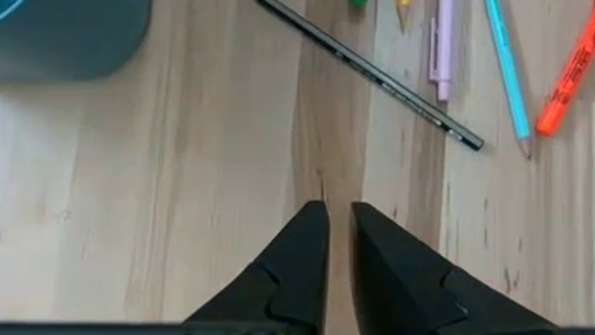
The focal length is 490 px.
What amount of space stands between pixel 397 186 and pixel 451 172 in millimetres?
31

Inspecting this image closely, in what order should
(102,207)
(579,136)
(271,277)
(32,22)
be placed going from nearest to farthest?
(271,277) → (32,22) → (579,136) → (102,207)

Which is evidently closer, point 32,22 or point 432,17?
point 32,22

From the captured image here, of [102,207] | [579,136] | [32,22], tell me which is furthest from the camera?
[102,207]

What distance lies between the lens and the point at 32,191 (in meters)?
0.31

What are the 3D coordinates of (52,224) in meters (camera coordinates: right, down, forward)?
(-0.152, 0.035, 0.307)

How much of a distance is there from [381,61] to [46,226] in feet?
0.75

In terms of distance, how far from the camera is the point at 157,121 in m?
0.30

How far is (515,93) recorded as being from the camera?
27.1 cm

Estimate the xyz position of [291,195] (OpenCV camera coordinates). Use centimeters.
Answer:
(-0.3, 1.6, 28.9)

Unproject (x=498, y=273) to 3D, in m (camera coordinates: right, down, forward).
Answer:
(0.110, 0.058, 0.271)

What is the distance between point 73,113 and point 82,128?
1.2cm

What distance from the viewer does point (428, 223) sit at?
278 mm

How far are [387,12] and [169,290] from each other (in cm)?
20.9

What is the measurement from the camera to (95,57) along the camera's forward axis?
281mm

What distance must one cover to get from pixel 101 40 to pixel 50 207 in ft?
0.37

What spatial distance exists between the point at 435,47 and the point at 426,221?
0.10 meters

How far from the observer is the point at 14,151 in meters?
0.31

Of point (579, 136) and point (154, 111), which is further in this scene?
point (154, 111)

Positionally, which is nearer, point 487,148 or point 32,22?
point 32,22

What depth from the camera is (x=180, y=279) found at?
29.4 centimetres

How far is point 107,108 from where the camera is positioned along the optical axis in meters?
0.31

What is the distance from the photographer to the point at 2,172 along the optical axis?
12.37 inches
